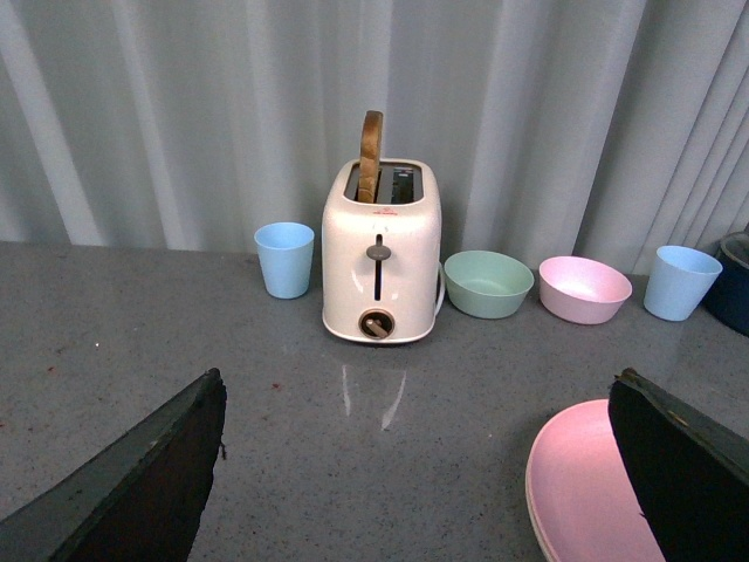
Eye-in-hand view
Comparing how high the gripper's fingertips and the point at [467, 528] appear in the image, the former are higher.
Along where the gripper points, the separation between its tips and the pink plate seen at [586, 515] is 155 mm.
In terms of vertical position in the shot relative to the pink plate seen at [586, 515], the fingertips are further up.
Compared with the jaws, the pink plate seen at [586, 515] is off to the right.
